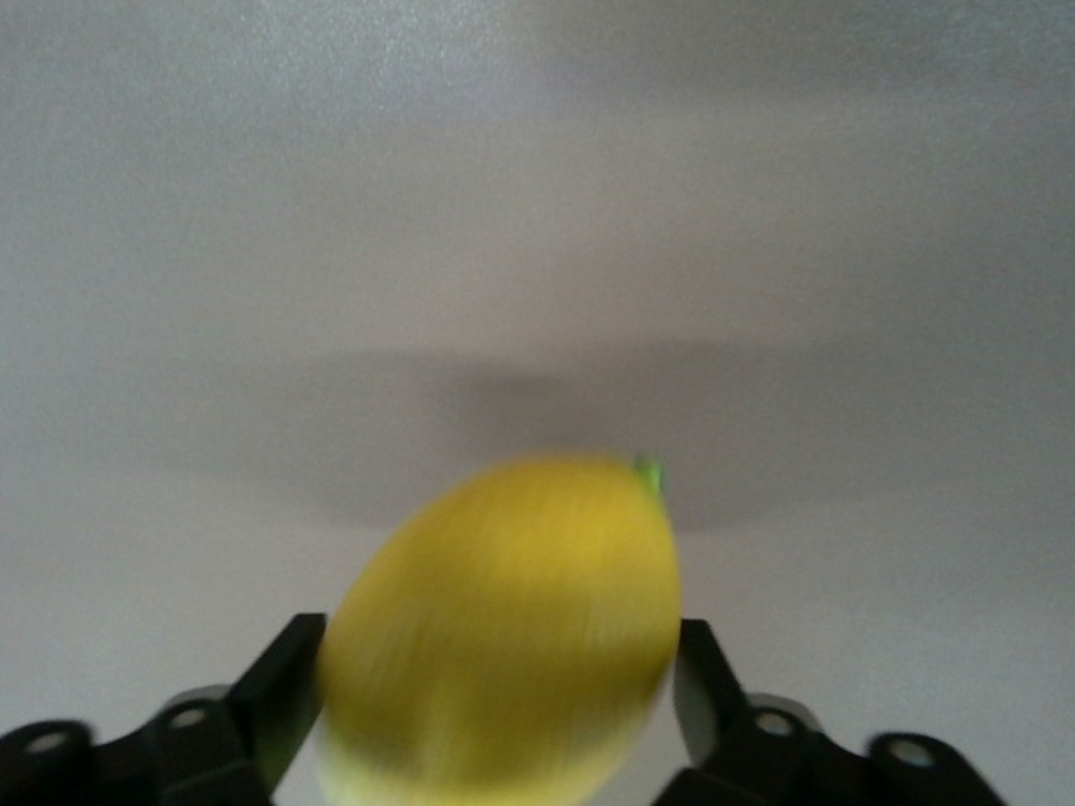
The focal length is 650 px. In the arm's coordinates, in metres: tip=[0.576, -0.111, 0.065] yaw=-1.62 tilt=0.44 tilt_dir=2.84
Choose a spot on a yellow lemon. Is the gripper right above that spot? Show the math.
Yellow lemon: at (498, 647)
Spot straight below the gripper: (532, 506)
Offset right in the image ≈ 0.006 m (measured parallel to the ground, though from here the point appears left of the landing spot)
Offset up in the image ≈ 0.039 m (measured parallel to the ground, though from here the point appears below the landing spot)
Image right, in the arm's axes = (cos(yaw), sin(yaw)) = (cos(-1.62), sin(-1.62)) = (-0.049, -0.999)
Image up, in the arm's axes = (-sin(yaw), cos(yaw)) = (0.999, -0.049)
Move = offset right × image right + offset up × image up = 0.006 × (-0.049, -0.999) + 0.039 × (0.999, -0.049) = (0.039, -0.008) m
Target = tip + move = (0.576, -0.111) + (0.039, -0.008) = (0.615, -0.119) m
Length of the move = √(0.039² + (-0.008)²) = 0.040 m
Lined up (within 0.02 m)? 0.040 ≥ 0.02, so no
